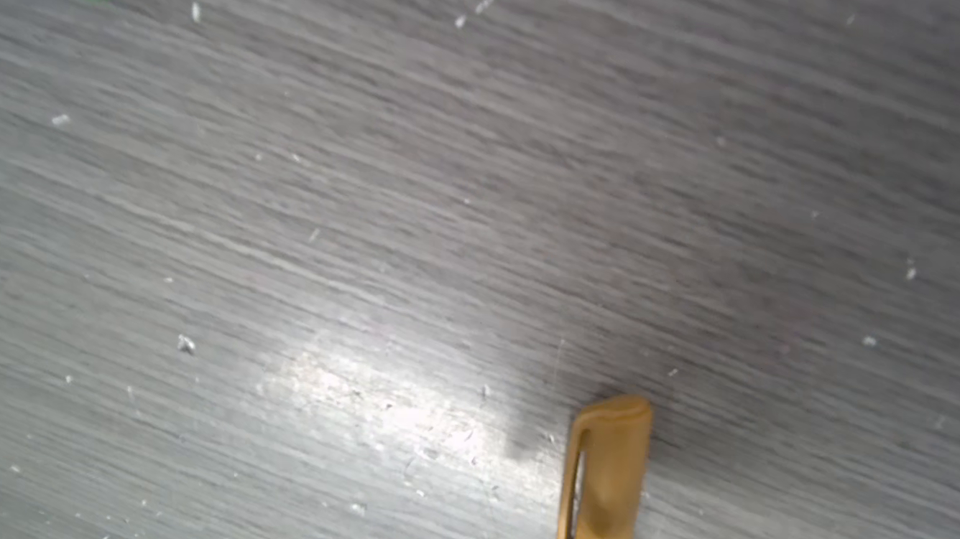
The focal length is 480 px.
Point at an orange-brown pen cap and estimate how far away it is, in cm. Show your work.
Position in the image: (608, 437)
Endpoints: (562, 490), (640, 504)
Size in the image = √((640 - 562)² + (504 - 490)²) = 79 px
True size ≈ 1.8 cm
Depth = focal length × true size / size in the image = 480 × 1.8 / 79 = 10.9 cm
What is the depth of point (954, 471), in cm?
10.5
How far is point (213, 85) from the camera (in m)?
0.103
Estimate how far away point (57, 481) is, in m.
0.141
